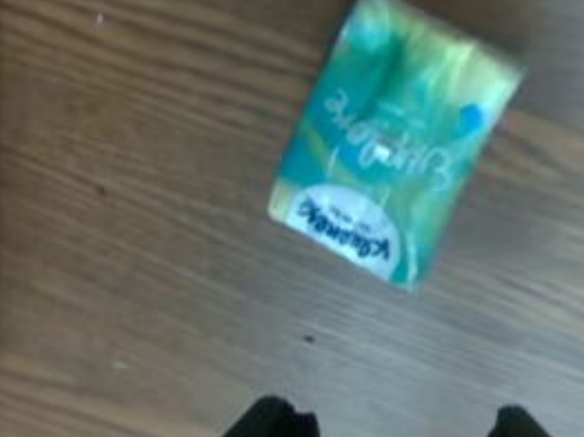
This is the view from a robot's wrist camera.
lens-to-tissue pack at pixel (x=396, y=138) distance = 191 mm
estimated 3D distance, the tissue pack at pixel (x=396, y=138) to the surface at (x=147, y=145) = 100 mm
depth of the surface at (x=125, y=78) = 248 mm
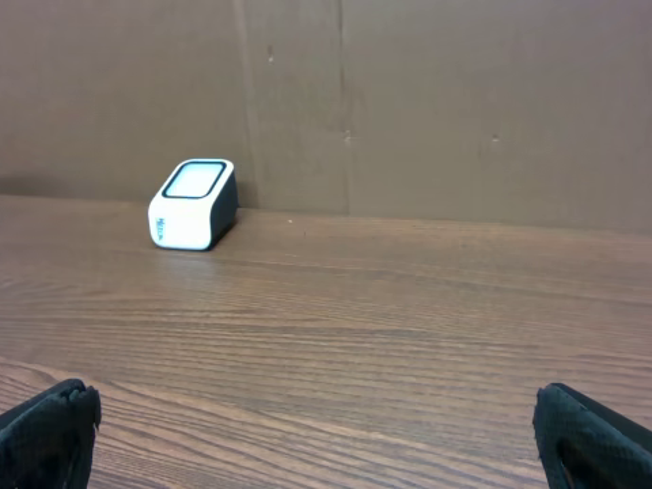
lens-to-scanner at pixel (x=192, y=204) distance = 557 mm
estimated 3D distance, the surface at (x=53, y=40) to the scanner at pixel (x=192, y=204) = 399 mm
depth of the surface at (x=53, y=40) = 687 mm
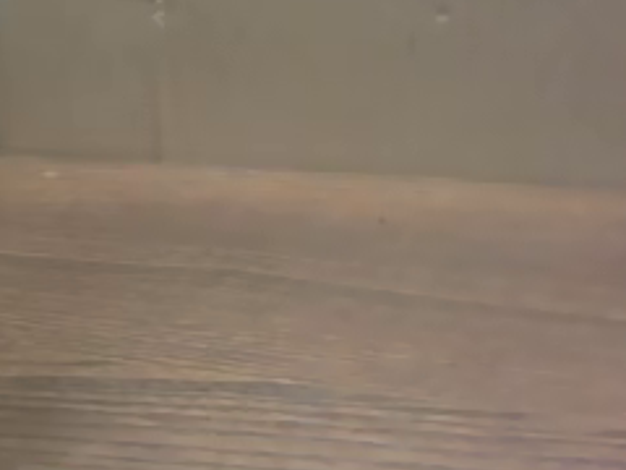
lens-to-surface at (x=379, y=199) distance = 598 mm
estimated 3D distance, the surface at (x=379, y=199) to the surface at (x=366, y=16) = 123 mm
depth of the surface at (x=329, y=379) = 419 mm
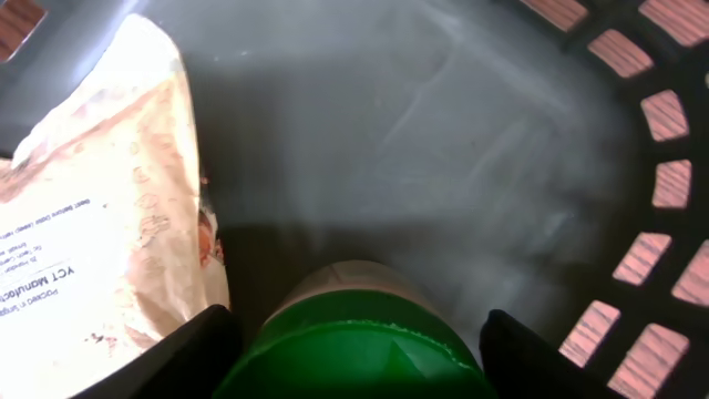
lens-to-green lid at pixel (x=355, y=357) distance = 67 mm
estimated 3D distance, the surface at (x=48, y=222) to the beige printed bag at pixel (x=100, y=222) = 16 mm
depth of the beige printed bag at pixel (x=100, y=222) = 108 mm
